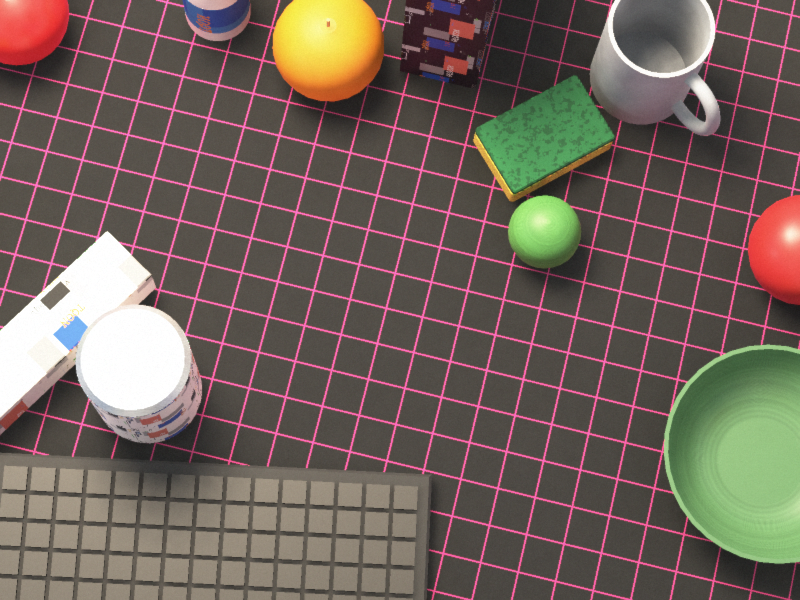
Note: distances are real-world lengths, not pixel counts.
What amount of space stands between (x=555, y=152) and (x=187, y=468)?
1.120 feet

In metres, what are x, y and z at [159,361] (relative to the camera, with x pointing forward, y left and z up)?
(1.210, 0.154, -0.039)

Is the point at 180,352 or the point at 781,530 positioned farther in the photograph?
the point at 781,530

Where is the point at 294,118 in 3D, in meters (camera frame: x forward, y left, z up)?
(1.368, 0.077, 0.132)

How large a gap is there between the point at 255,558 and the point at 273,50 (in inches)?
14.03

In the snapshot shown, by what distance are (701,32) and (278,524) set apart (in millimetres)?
451

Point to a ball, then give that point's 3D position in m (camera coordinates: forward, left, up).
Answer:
(544, 232), at (1.301, -0.100, 0.047)

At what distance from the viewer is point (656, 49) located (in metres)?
1.385

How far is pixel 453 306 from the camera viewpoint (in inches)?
52.68

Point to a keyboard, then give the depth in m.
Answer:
[208,531], 1.280 m

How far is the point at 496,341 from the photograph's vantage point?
133.3 cm

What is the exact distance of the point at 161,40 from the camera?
137.9 cm

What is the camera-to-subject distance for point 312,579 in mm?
1272

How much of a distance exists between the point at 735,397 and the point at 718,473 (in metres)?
0.055

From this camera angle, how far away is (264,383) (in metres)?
1.320

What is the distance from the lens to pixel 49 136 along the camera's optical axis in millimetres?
1359

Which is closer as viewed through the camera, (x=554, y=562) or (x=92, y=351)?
(x=92, y=351)

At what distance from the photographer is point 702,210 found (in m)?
1.361

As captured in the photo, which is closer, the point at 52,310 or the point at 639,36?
the point at 52,310
